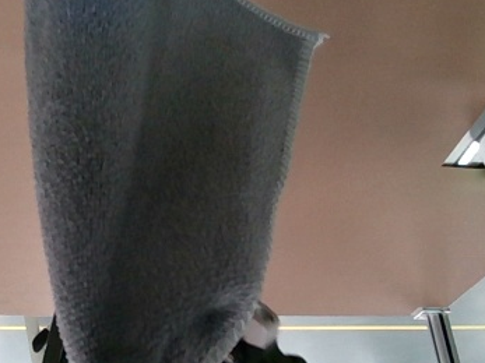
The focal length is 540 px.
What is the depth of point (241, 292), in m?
0.157
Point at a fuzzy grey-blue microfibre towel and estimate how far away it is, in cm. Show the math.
Pixel: (165, 81)
Opposite edges: (36, 180), (284, 175)
Size in pixels = sqrt((284 - 36)^2 + (180 - 175)^2) = 248 px
Physical size: about 7.2 cm
Distance = focal length * physical size / size in pixels = 540 * 7.2 / 248 = 15.7 cm
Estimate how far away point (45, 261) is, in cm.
103.6
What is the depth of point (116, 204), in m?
0.151
